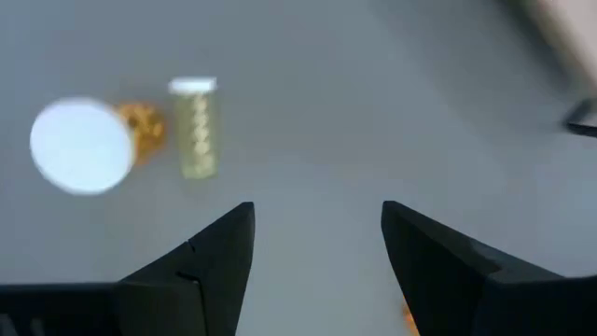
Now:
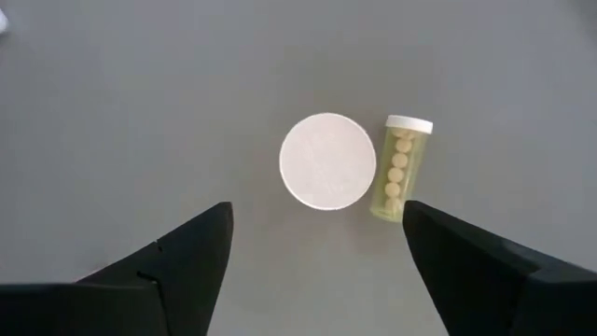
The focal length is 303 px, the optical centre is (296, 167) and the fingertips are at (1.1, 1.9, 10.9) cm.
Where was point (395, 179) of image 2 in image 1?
[200, 138]
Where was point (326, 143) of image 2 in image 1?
[76, 129]
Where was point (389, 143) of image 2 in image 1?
[183, 107]
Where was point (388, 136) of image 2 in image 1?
[179, 101]
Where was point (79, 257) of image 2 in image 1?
out of view
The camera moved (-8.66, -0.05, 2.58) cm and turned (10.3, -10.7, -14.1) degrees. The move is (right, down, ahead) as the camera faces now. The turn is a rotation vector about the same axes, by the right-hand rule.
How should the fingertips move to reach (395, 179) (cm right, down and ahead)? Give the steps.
Same point in image 1: (200, 138)
Lens distortion: small
With the camera's turn undone = (200, 138) rotated by (-10.3, 10.7, 14.1) degrees = (262, 178)
Parallax in x = 262 - 395 = -133 px
Pixels from centre = 262 - 296 = -34 px
Depth = (focal length · move right - pixels from centre · move ahead) / parallax = (303 · (-8.66) - (-34) · 2.58) / (-133) = (-2623.98 - (-87.72)) / (-133) = -2536.26 / (-133) = 19.1 cm
Right of the camera = (x - centre x) · depth / focal length = (395 - 296) · 19.1 / 303 = 6.2 cm
Down from the camera = (y - centre y) · depth / focal length = (179 - 167) · 19.1 / 303 = 0.8 cm
From the fingertips = (right, down, depth) - fingertips = (6.2, 0.8, 19.1) - (1.1, 1.9, 10.9) = (5.1, -1.1, 8.2) cm
Between the fingers? no
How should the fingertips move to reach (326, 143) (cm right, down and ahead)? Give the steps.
Same point in image 1: (76, 129)
Lens distortion: small
With the camera's turn undone = (76, 129) rotated by (-10.3, 10.7, 14.1) degrees = (163, 145)
Parallax in x = 163 - 326 = -163 px
Pixels from centre = 163 - 296 = -133 px
Depth = (focal length · move right - pixels from centre · move ahead) / parallax = (303 · (-8.66) - (-133) · 2.58) / (-163) = (-2623.98 - (-343.14)) / (-163) = -2280.84 / (-163) = 14.0 cm
Right of the camera = (x - centre x) · depth / focal length = (326 - 296) · 14.0 / 303 = 1.4 cm
Down from the camera = (y - centre y) · depth / focal length = (143 - 167) · 14.0 / 303 = -1.1 cm
From the fingertips = (right, down, depth) - fingertips = (1.4, -1.1, 14.0) - (1.1, 1.9, 10.9) = (0.3, -3.0, 3.1) cm
Between the fingers? no
